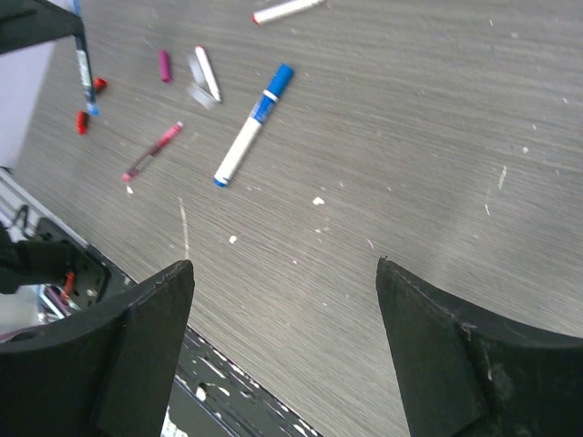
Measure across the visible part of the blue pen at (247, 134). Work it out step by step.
Physical size ≈ 14.3 cm
Edge pixels: (217, 185), (288, 66)
Size in the image = √((288 − 217)² + (185 − 66)²) = 139 px
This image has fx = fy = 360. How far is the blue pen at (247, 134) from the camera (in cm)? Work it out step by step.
Distance = focal length × physical size ÷ size in the image = 360 × 14.3 ÷ 139 = 37.0 cm
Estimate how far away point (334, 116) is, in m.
0.342
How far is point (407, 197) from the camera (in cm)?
30.3
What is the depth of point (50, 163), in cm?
58.5
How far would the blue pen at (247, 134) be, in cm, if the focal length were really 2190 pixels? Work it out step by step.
Distance = focal length × physical size ÷ size in the image = 2190 × 14.3 ÷ 139 = 225.3 cm
